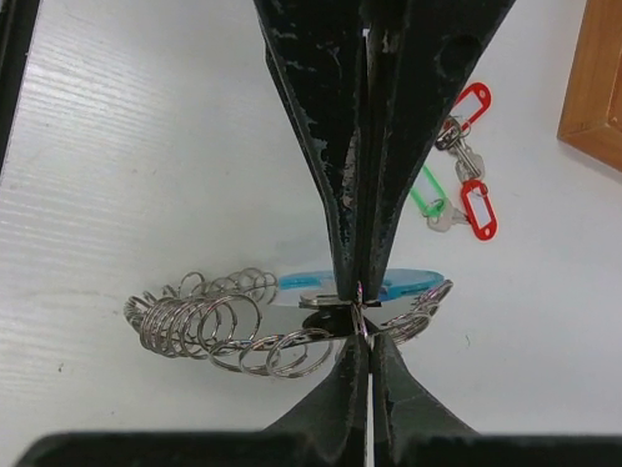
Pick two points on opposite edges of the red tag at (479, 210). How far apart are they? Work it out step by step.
Actual span ≈ 4.7 cm
Edge pixels: (470, 179), (487, 238)
Apparent span = sqrt((487 - 470)^2 + (238 - 179)^2) = 61 px
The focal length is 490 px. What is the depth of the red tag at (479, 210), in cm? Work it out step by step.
Depth = focal length * actual span / apparent span = 490 * 4.7 / 61 = 37.8 cm
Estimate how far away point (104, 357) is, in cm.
26.9
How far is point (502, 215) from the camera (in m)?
0.382
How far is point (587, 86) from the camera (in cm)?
38.4
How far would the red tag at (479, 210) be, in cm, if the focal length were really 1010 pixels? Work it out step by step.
Depth = focal length * actual span / apparent span = 1010 * 4.7 / 61 = 77.8 cm
